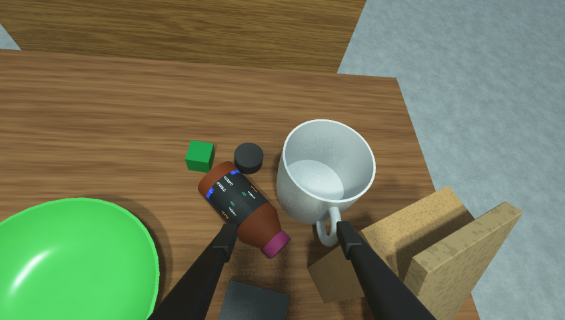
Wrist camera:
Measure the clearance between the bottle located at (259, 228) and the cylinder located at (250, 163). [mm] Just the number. 9
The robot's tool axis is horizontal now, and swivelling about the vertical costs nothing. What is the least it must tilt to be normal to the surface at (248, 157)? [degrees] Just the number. 90
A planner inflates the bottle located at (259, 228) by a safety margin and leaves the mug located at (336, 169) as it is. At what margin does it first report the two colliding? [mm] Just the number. 14
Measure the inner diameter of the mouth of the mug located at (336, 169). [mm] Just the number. 94
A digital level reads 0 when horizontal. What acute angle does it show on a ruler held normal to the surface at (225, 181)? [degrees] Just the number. 86
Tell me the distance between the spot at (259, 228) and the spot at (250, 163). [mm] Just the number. 93
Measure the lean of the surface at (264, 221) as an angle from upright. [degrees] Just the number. 62
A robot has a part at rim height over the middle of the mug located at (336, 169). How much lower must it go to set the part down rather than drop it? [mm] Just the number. 81
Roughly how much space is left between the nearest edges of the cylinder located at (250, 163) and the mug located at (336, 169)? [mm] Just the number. 25
